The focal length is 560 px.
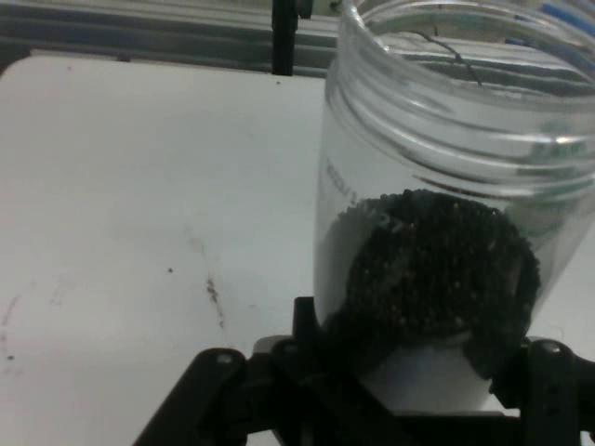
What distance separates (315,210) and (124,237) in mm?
133

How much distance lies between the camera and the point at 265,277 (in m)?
0.362

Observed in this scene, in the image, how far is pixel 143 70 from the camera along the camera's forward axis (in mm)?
538

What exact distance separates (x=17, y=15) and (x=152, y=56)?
0.553 ft

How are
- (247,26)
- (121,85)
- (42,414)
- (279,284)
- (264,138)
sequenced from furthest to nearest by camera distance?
(247,26)
(121,85)
(264,138)
(279,284)
(42,414)

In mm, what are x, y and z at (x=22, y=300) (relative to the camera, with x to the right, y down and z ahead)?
(-162, 46, 335)

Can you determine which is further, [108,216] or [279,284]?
[108,216]

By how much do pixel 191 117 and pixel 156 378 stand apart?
0.833 feet

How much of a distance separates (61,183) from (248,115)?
0.167 metres

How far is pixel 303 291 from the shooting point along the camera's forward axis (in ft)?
1.168

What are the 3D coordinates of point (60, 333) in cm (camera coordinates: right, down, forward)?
(-13.4, 6.3, 32.1)

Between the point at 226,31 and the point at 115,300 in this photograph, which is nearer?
the point at 115,300

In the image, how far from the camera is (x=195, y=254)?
1.223 ft

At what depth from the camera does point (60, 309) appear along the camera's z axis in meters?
0.332

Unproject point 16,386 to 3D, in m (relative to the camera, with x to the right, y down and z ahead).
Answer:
(-0.147, 0.085, 0.296)

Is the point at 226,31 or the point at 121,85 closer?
the point at 121,85

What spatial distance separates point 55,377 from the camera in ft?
0.987

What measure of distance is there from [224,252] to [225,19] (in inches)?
18.05

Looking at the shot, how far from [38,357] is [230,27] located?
1.732ft

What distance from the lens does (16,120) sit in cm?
46.4

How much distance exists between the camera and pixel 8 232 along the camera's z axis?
1.225 feet

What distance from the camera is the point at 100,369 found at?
307 mm

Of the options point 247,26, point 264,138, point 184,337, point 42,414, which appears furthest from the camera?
point 247,26
